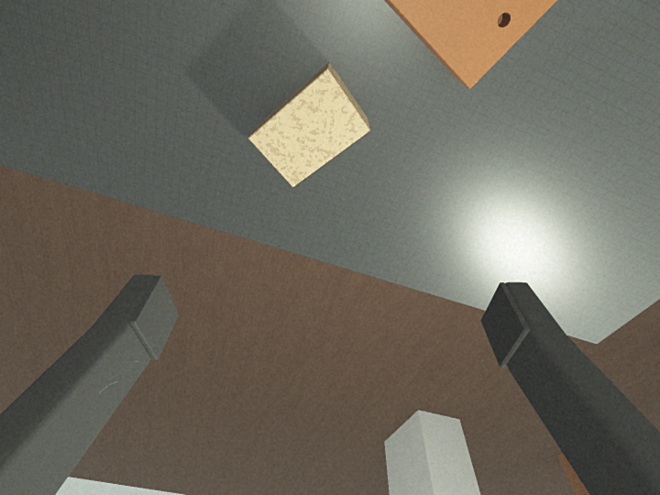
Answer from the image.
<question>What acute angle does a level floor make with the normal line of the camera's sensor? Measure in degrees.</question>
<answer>about 53°</answer>
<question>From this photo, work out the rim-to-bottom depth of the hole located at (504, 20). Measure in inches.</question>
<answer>about 0.6 inches</answer>
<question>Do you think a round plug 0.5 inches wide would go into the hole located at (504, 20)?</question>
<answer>no</answer>
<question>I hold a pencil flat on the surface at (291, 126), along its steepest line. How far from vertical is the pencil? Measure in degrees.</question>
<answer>about 90°</answer>
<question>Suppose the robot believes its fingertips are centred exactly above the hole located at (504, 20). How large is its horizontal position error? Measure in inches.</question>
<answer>about 5.1 inches</answer>
